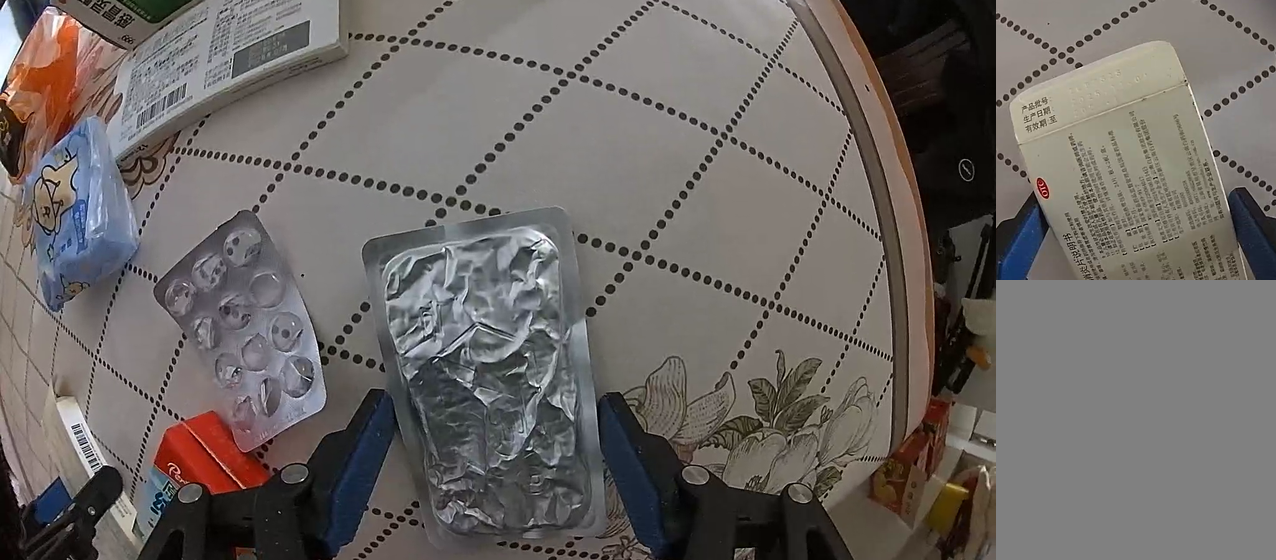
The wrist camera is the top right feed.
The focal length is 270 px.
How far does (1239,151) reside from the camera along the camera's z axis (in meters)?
0.18

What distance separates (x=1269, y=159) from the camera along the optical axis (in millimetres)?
180

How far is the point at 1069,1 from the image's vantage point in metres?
0.17

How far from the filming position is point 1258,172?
18.2 centimetres

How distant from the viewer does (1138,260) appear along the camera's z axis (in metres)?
0.12
